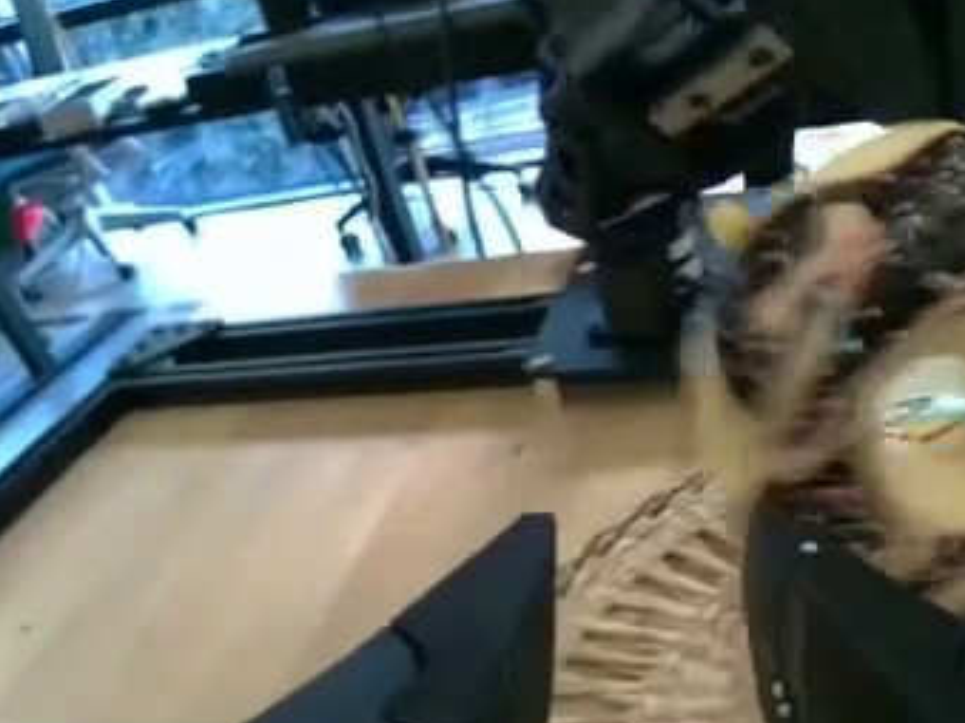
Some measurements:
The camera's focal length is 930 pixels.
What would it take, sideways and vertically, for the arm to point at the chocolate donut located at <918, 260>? Right by 3.8 cm and up by 2.9 cm
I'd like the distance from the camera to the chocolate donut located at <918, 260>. About 12.9 cm
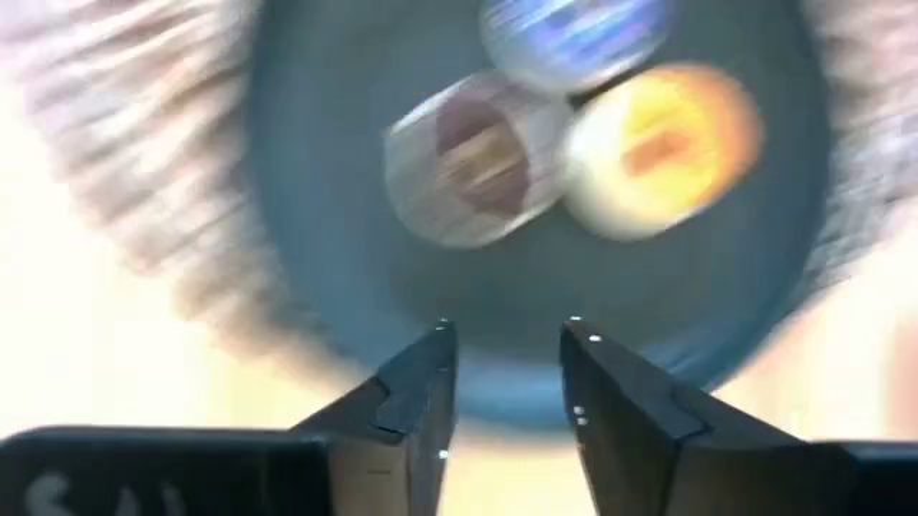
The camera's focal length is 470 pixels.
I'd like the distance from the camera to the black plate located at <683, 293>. About 16.0 cm
